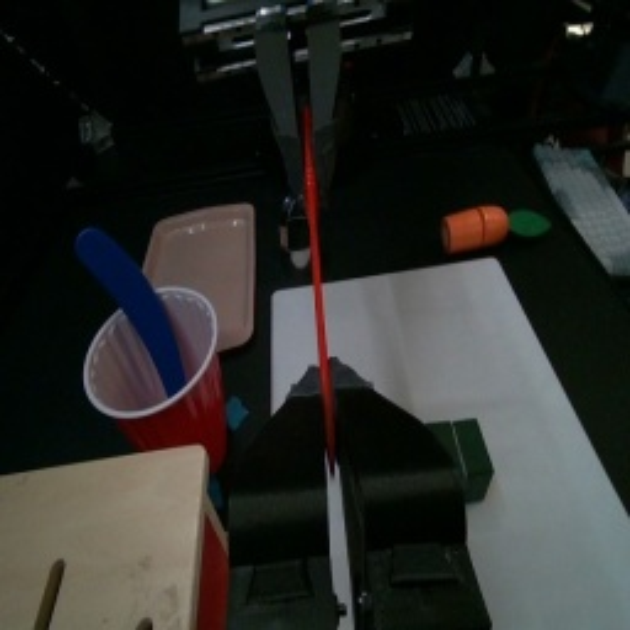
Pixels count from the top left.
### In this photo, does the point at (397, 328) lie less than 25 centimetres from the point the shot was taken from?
No

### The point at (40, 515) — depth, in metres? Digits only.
0.216

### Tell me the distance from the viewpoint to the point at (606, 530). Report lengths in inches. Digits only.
11.1

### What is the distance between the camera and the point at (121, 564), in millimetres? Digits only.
197

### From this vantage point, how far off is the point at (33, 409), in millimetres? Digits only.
417

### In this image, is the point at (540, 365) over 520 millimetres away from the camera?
No

